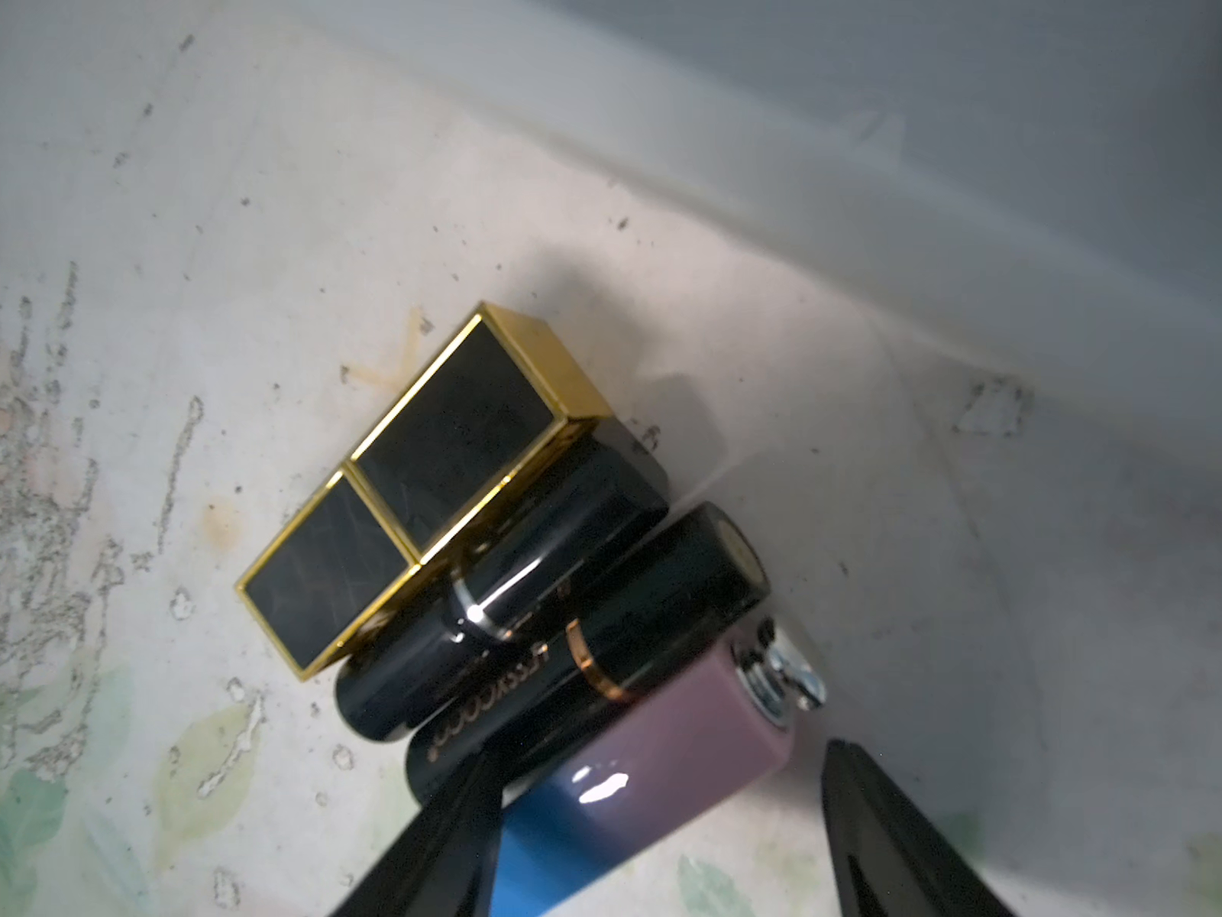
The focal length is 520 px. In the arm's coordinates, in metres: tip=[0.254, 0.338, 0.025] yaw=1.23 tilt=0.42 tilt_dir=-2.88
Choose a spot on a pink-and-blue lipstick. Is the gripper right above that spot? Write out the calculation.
Pink-and-blue lipstick: at (664, 756)
Where the gripper would land: (653, 769)
Offset right in the picture ≈ 0.002 m
Offset up in the picture ≈ 0.005 m
Picture right, in the arm's axes = (cos(yaw), sin(yaw)) = (cos(1.23), sin(1.23)) = (0.334, 0.942)
Picture up, in the arm's axes = (-sin(yaw), cos(yaw)) = (-0.942, 0.334)
Move = offset right × picture right + offset up × picture up = 0.002 × (0.334, 0.942) + 0.005 × (-0.942, 0.334) = (-0.004, 0.004) m
Target = tip + move = (0.254, 0.338) + (-0.004, 0.004) = (0.250, 0.342) m
Length of the move = √((-0.004)² + 0.004²) = 0.006 m
Lined up (within 0.02 m)? 0.006 < 0.02, so yes
